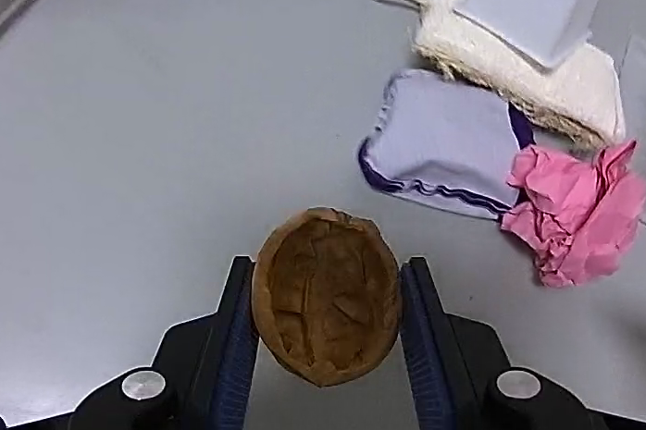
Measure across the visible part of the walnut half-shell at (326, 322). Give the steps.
Physical span ≈ 3.7 cm
Opposite edges: (326, 208), (326, 386)
Span in the image = 386 − 208 = 178 px
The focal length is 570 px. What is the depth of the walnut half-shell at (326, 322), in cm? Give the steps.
Distance from the camera = focal length × physical span ÷ span in the image = 570 × 3.7 ÷ 178 = 11.8 cm
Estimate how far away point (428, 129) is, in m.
0.217
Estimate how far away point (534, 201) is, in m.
0.200
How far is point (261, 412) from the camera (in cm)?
17.5
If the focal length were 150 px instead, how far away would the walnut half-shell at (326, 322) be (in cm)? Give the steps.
Distance from the camera = focal length × physical span ÷ span in the image = 150 × 3.7 ÷ 178 = 3.1 cm
